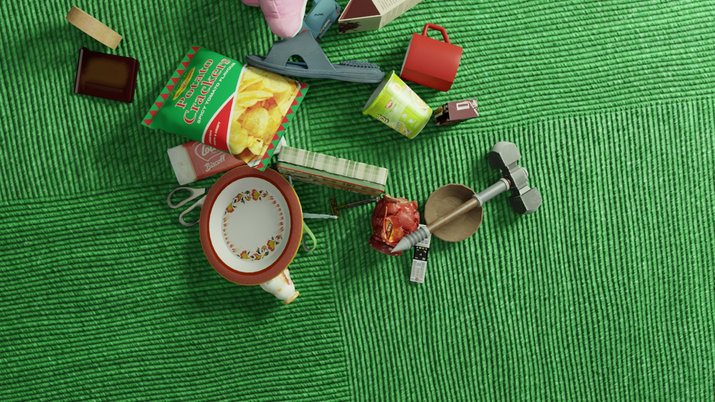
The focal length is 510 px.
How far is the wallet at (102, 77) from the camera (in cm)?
99.9
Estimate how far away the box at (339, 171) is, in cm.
97.1
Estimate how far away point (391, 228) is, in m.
0.94
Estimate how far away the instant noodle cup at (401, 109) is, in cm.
98.0
